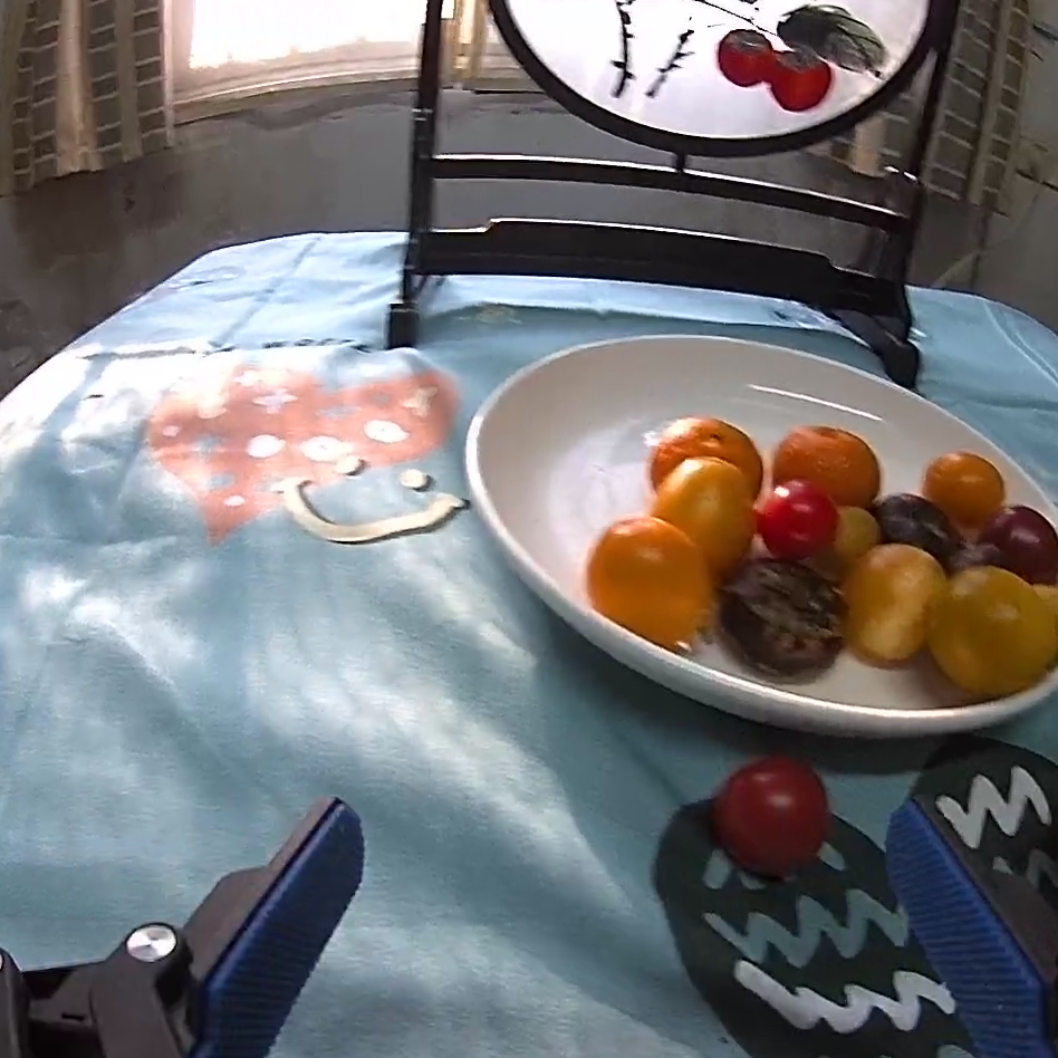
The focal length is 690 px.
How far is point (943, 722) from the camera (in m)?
0.167
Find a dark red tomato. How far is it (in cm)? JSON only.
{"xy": [768, 816], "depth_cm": 15.9}
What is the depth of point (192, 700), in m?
0.178
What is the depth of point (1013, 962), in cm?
6.8
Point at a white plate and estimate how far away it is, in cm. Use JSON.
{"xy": [564, 438], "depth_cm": 28.9}
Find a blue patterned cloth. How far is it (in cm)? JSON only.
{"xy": [86, 684], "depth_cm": 17.2}
